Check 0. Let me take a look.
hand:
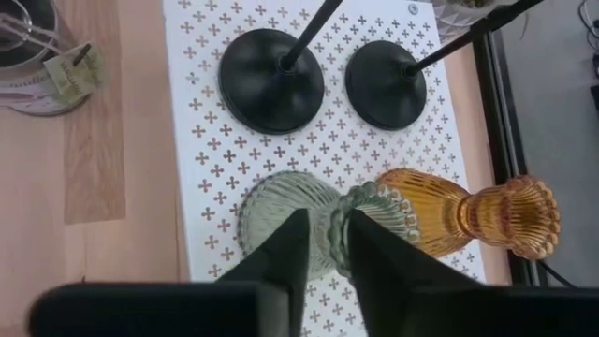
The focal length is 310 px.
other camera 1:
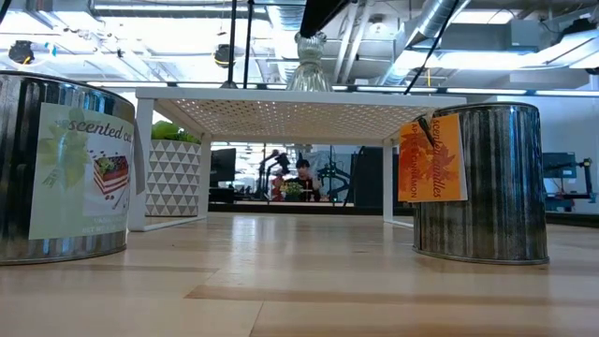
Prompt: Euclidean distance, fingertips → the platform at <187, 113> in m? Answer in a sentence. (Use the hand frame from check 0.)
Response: From the end effector fingertips to the platform at <187, 113> it is 0.113m.

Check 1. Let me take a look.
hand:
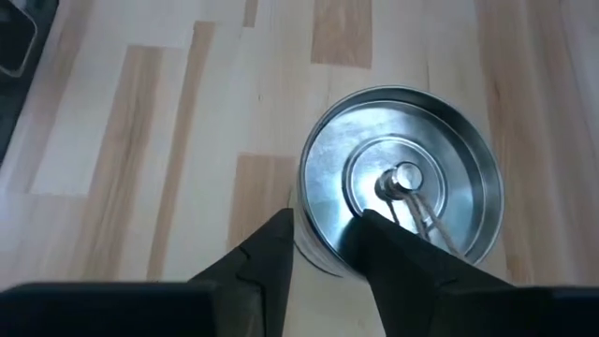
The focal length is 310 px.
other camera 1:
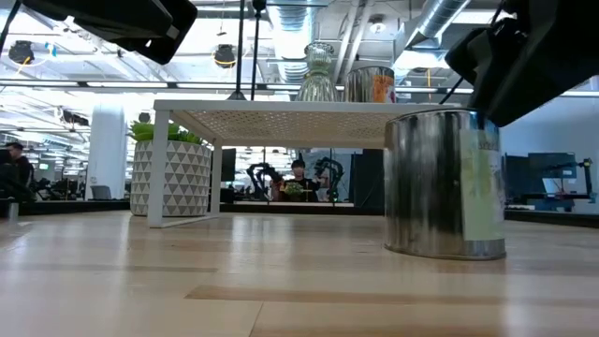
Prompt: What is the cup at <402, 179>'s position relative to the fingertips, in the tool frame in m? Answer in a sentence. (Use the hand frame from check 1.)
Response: The arm brings its fingertips to the cup at <402, 179> by translating the gripper 0.022m to the right, 0.020m up and 0.007m back.

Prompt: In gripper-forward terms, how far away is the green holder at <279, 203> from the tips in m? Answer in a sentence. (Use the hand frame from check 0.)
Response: Ignoring sideways offset, the green holder at <279, 203> is ahead of the fingertips along the approach axis by 0.068m.

